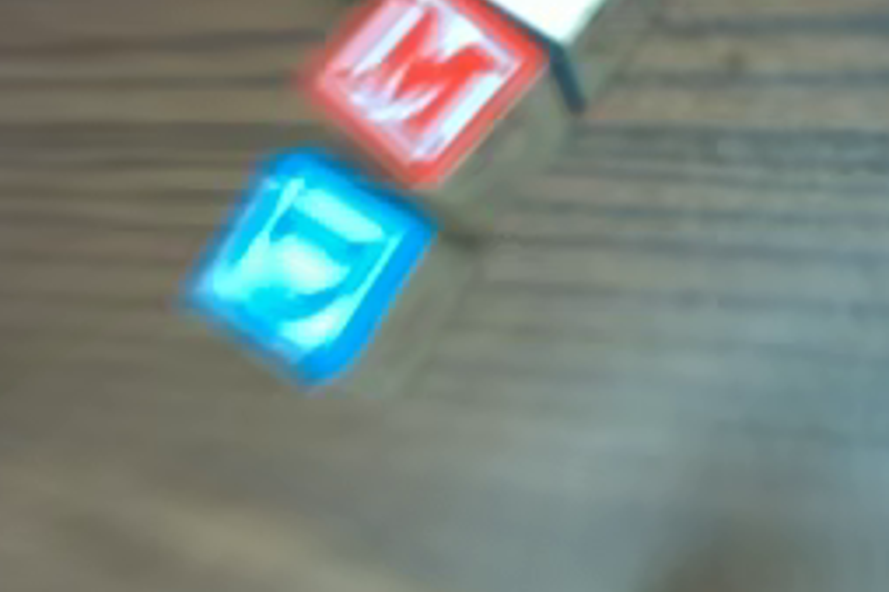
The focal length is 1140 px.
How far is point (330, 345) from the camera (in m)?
0.184
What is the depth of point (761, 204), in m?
0.208
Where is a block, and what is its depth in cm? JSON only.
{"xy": [330, 278], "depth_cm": 18.5}
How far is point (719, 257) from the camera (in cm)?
20.7
